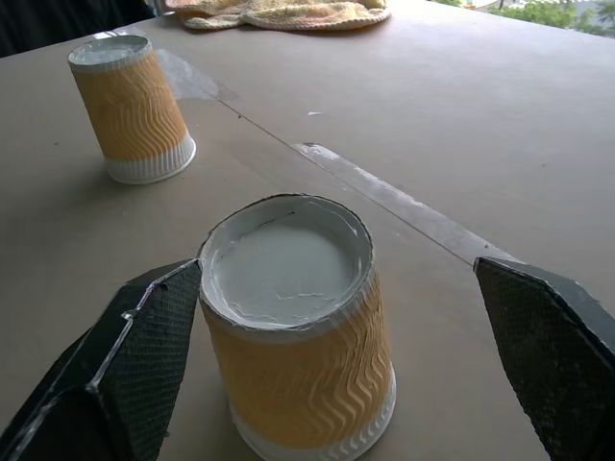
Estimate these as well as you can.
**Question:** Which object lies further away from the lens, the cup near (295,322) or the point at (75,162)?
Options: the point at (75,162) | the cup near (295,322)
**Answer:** the point at (75,162)

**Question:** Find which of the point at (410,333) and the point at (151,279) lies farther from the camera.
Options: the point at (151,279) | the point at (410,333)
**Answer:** the point at (410,333)

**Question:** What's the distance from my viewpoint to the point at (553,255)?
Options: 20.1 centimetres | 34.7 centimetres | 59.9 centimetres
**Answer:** 20.1 centimetres

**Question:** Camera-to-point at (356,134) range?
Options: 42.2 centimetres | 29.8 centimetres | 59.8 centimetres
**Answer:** 29.8 centimetres

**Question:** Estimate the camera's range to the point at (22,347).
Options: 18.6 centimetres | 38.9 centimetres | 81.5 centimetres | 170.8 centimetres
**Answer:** 18.6 centimetres

